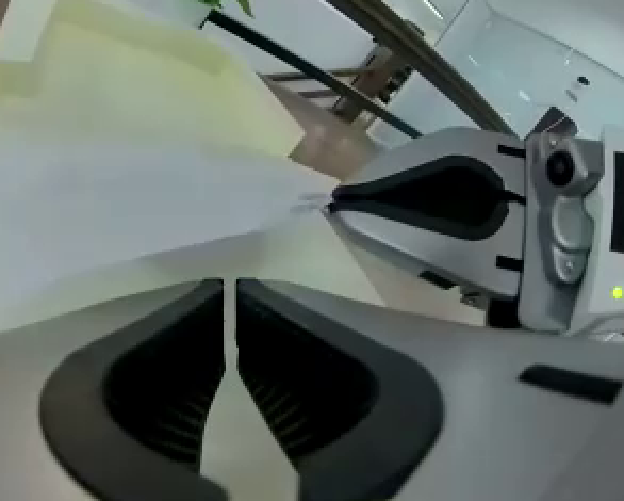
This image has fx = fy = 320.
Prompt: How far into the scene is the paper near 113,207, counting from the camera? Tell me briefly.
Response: That's 0.187 m.

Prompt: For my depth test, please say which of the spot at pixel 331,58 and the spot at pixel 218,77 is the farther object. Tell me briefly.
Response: The spot at pixel 331,58 is more distant.

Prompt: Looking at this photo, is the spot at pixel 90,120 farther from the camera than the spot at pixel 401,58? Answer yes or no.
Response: no

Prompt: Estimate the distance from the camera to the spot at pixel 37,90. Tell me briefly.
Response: About 0.178 m.

